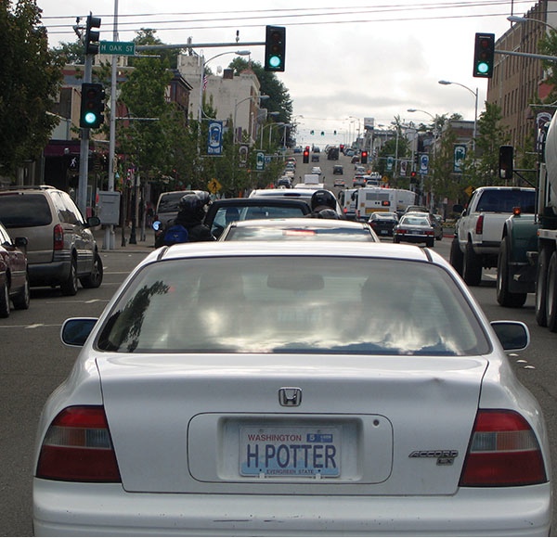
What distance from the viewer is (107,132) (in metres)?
51.3

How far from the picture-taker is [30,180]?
5044 centimetres

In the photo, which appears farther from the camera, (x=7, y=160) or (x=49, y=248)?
(x=7, y=160)

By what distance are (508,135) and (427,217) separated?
92.3 feet

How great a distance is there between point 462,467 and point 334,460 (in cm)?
43

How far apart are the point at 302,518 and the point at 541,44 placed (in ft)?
166

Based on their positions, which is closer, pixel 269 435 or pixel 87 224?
pixel 269 435

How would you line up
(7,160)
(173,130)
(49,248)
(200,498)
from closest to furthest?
1. (200,498)
2. (49,248)
3. (7,160)
4. (173,130)

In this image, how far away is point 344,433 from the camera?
158 inches

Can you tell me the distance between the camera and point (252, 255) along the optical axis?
16.3 ft

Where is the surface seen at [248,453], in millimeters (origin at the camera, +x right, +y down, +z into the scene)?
(-101, 614, 4000)

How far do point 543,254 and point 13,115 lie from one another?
15662mm

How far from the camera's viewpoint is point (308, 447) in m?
3.99

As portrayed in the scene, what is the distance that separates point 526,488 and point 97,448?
1.45 m

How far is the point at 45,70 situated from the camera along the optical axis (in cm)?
2962

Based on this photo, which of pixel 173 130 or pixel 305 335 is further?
pixel 173 130

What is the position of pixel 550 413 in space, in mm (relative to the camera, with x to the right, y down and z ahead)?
(2193, 1166, 9688)

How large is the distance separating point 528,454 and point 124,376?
1.40 m

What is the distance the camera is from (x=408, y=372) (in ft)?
13.4

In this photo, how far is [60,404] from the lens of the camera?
4168 millimetres

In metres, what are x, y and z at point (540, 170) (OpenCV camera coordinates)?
(3.96, -1.49, 18.09)

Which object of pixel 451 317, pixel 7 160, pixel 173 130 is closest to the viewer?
pixel 451 317

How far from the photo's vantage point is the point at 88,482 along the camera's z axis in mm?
4016
